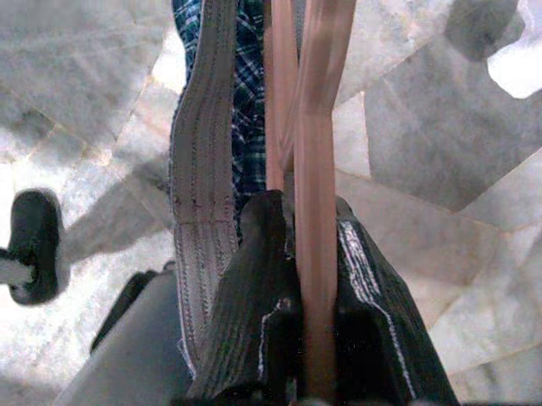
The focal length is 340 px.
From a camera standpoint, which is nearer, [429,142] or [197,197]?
[197,197]

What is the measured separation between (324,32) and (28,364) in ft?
2.41

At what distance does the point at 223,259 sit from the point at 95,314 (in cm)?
59.0

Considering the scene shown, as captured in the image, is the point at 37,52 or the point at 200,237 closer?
the point at 200,237

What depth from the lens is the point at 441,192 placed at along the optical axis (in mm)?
688

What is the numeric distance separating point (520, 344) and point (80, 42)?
1.03m

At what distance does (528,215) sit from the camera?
717mm

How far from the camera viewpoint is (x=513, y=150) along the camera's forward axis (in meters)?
0.71

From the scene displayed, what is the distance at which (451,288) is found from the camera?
2.272 feet

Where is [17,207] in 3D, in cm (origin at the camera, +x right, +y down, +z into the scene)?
(-42.9, 1.3, 57.9)

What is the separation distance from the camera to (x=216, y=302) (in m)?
0.06

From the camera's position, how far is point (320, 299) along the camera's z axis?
0.198 feet

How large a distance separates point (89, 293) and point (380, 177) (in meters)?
0.57

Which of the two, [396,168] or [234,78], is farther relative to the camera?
[396,168]

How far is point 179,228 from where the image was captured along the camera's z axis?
116 mm

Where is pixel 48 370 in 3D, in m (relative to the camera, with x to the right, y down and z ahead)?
(-0.378, 0.290, 0.583)

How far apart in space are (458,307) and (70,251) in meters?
0.74

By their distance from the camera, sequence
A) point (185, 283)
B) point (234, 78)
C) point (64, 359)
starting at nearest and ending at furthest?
point (185, 283) < point (234, 78) < point (64, 359)

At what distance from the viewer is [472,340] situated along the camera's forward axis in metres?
0.70

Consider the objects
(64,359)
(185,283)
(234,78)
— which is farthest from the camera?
(64,359)

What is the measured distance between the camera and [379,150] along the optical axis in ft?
2.20

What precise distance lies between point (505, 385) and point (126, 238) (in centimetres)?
80.1

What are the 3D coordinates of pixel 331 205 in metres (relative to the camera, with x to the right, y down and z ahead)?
(0.011, 0.001, 0.063)
